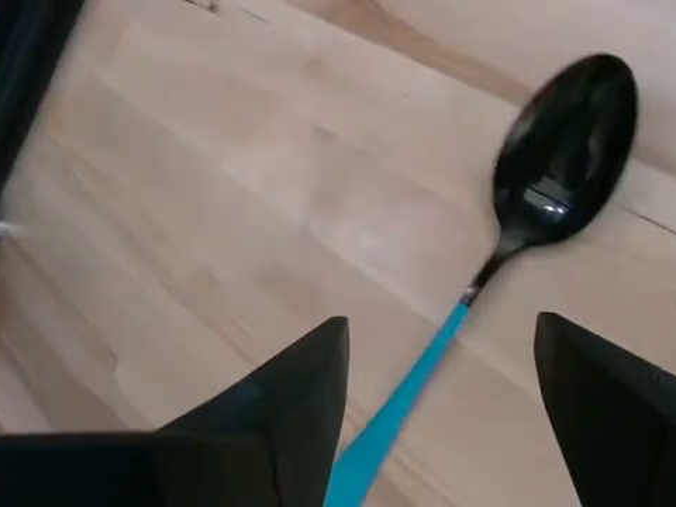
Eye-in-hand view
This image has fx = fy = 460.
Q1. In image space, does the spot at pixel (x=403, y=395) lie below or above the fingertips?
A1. Below.

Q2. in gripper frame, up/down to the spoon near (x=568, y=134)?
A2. Up by 0.041 m.

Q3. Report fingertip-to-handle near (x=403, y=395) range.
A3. 0.076 m.

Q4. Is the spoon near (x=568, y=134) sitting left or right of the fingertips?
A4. Right.

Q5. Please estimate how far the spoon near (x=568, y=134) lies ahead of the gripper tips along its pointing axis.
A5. 0.046 m.

